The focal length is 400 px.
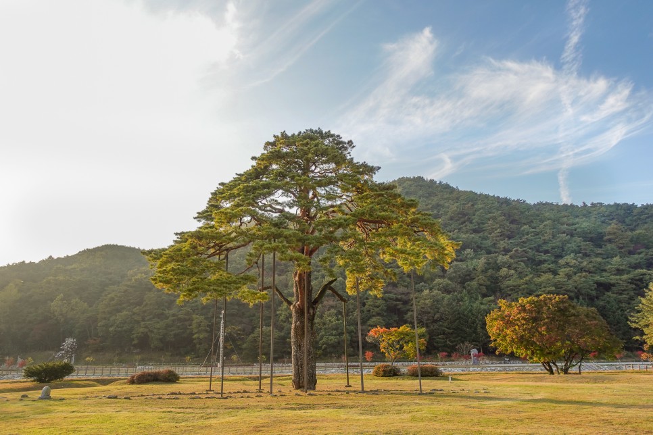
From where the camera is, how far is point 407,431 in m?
7.29

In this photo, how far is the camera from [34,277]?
71.9 meters

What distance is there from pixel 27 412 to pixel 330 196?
41.2ft

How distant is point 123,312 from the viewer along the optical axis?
193 ft

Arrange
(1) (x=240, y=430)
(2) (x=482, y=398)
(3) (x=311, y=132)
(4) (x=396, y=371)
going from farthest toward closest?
(4) (x=396, y=371)
(3) (x=311, y=132)
(2) (x=482, y=398)
(1) (x=240, y=430)

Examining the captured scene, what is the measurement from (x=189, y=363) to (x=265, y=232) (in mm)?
45840

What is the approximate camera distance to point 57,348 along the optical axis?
199 feet

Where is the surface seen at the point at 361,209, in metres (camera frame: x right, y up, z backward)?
(1.46, 0.35, -16.52)

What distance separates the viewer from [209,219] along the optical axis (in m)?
18.2

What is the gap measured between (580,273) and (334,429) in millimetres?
69092

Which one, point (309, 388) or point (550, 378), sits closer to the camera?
point (309, 388)

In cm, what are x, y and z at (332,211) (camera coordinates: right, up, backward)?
(26, 29, -1816)

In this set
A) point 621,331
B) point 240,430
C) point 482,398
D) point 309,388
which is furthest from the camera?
point 621,331

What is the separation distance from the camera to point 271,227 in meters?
15.8

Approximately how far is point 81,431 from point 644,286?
254 feet

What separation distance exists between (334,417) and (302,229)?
8184 mm

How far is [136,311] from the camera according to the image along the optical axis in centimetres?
6022

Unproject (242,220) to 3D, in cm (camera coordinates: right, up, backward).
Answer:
(-363, -13, -1733)

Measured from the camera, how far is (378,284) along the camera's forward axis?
66.6 ft

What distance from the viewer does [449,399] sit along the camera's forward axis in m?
13.4

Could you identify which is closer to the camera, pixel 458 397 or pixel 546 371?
pixel 458 397

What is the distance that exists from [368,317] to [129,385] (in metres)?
41.7

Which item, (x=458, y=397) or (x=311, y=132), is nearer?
(x=458, y=397)
